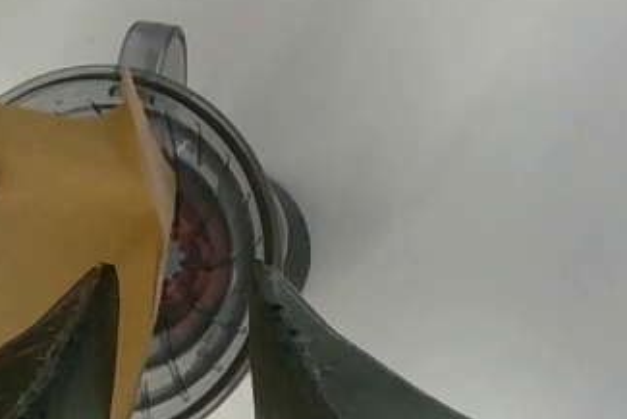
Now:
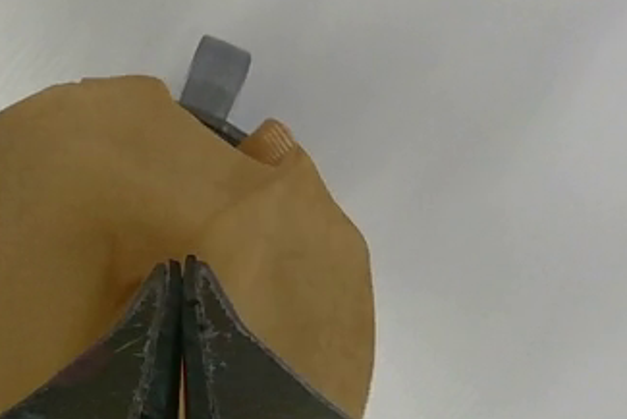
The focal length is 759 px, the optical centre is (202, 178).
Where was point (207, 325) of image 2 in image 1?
on the gripper
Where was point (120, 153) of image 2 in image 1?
moved
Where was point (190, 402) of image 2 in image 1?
on the gripper
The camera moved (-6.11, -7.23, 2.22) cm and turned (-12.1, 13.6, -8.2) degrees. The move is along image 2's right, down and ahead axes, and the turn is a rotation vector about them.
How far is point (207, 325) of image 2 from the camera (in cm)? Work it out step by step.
In image 1: it moves with the camera, so can't triangulate
Estimated depth ≈ 10.9 cm
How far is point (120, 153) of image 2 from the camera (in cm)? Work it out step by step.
In image 1: it moved, so can't triangulate
Estimated depth ≈ 16.3 cm
